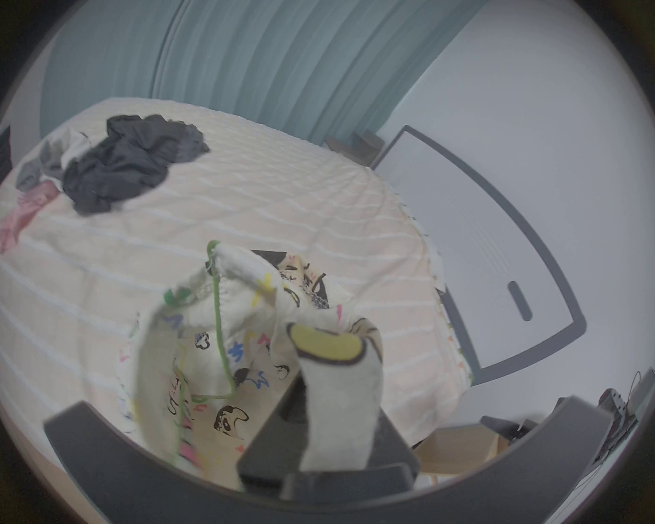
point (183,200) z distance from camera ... 31.8 cm
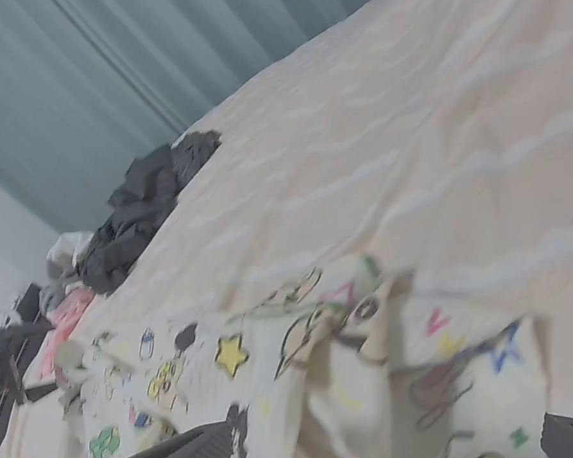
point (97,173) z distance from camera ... 212.1 cm
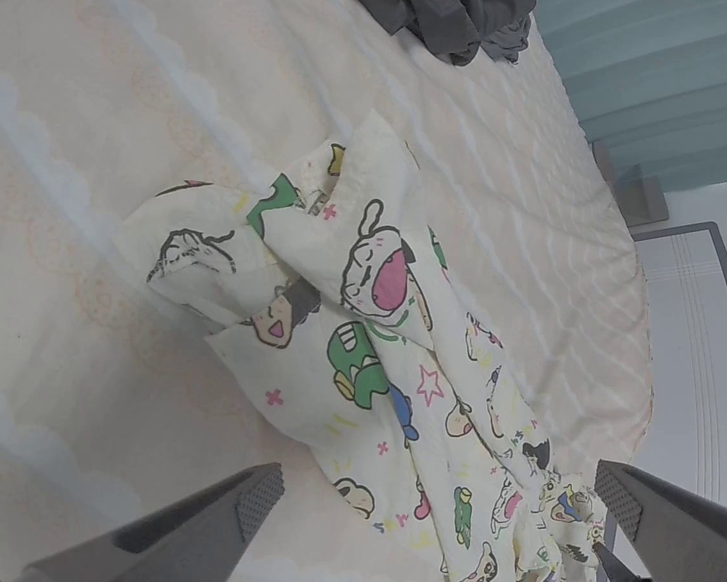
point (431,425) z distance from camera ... 19.3 cm
